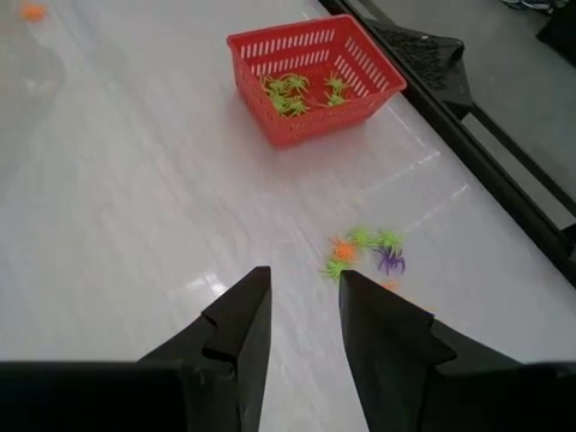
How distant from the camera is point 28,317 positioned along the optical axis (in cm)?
26.3

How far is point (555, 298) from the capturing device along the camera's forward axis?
0.377 metres

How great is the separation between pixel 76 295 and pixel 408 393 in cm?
27.8

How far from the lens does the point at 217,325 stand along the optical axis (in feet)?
0.227

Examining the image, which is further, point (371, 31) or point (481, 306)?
point (371, 31)

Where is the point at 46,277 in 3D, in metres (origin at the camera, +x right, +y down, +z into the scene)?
(-0.179, 0.046, 0.279)

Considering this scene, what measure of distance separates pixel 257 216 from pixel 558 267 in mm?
308

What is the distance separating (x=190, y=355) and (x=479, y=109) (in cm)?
207.0

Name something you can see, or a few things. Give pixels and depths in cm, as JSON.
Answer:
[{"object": "red basket", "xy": [315, 75], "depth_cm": 44.6}]

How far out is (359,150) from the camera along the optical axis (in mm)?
415

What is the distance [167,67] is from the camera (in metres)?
0.408

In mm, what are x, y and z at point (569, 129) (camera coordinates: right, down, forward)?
(1376, -426, 1925)

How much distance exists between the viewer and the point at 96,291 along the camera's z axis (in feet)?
0.927

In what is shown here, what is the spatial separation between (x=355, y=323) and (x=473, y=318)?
0.994 feet

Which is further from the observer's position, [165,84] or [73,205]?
[165,84]

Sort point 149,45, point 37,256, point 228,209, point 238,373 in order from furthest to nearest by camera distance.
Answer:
1. point 149,45
2. point 228,209
3. point 37,256
4. point 238,373

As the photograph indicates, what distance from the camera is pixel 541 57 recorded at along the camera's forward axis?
7.217 feet

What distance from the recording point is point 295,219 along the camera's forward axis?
1.165 ft
